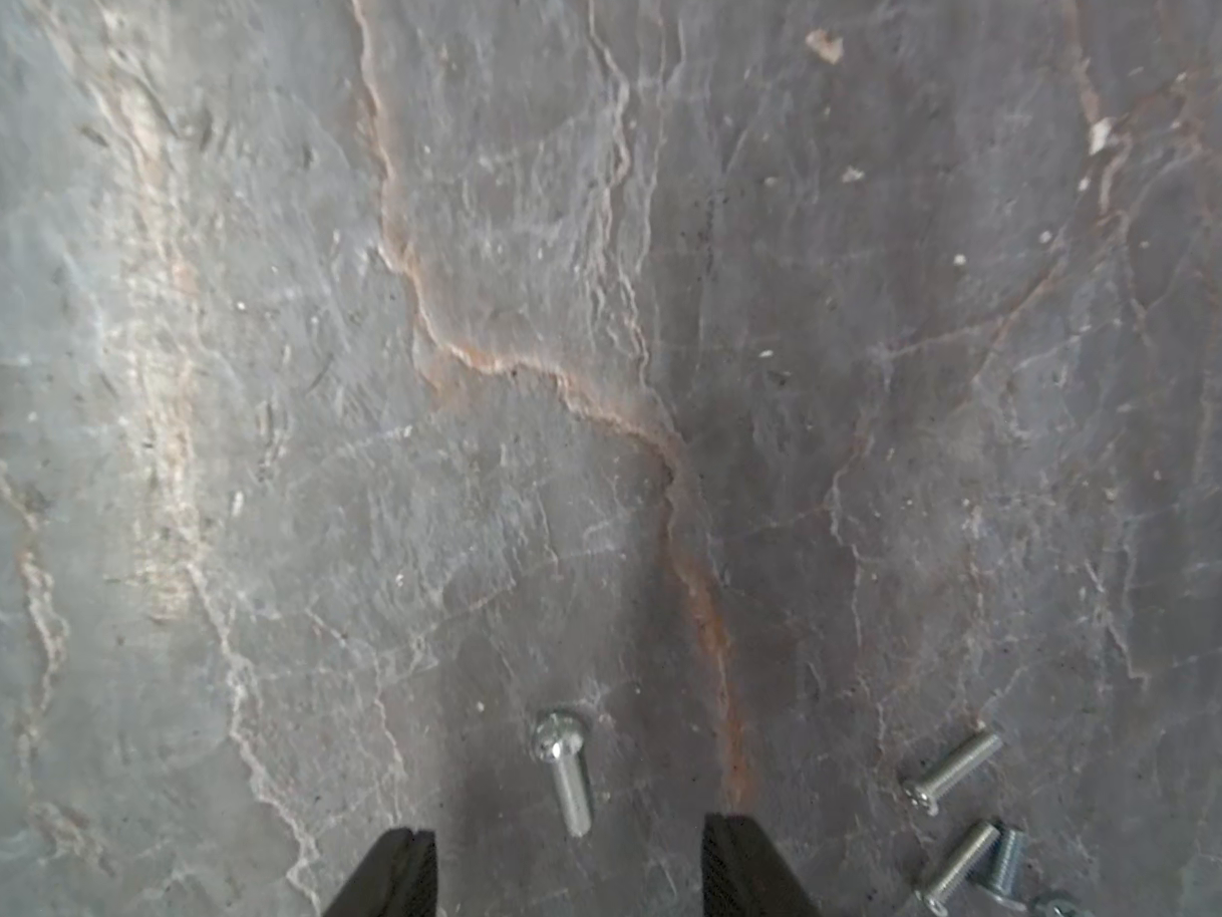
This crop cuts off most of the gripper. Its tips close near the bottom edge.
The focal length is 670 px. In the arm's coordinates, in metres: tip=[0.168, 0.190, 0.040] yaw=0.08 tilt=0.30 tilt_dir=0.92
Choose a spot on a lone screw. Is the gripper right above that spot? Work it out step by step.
Lone screw: pixel (566, 773)
Spot straight below the gripper: (539, 740)
Offset right in the image ≈ 0.005 m
Offset up in the image ≈ -0.007 m
Image right, in the arm's axes = (cos(yaw), sin(yaw)) = (cos(0.08), sin(0.08)) = (0.997, 0.080)
Image up, in the arm's axes = (-sin(yaw), cos(yaw)) = (-0.080, 0.997)
Move = offset right * image right + offset up * image up = 0.005 * (0.997, 0.080) + (-0.007) * (-0.080, 0.997) = (0.006, -0.007) m
Goal = tip + move = (0.168, 0.190) + (0.006, -0.007) = (0.174, 0.183) m
Length of the move = sqrt(0.006^2 + (-0.007)^2) = 0.009 m
Lined up (within 0.02 m)? 0.009 < 0.02, so yes
